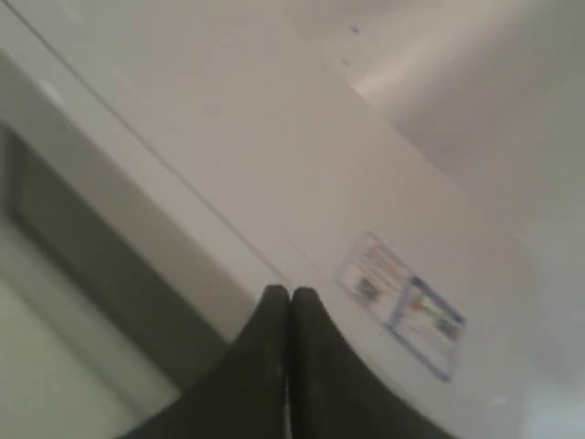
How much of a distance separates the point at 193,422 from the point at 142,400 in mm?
359

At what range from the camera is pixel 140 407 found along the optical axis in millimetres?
372

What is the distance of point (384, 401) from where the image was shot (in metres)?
0.069

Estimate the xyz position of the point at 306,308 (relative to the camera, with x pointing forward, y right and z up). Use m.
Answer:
(0.102, 0.003, -0.024)

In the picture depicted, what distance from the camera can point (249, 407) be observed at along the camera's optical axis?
0.215ft

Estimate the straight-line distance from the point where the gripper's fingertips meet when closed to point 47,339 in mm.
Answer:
334

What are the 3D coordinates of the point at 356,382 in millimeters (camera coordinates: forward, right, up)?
(75, 11, -30)

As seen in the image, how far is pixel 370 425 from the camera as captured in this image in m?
0.062

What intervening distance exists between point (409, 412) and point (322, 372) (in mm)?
16

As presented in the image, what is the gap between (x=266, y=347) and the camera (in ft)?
0.277

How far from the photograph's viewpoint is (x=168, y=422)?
60 millimetres

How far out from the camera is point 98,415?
358 mm

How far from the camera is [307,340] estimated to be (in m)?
0.088

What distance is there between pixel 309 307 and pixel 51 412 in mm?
336

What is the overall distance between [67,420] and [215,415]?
355mm

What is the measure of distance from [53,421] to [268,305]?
0.330 meters

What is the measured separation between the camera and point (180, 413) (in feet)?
0.207

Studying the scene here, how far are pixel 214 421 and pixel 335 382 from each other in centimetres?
2.2

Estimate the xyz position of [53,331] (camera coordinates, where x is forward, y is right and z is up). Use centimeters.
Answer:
(38.1, -19.9, -10.8)
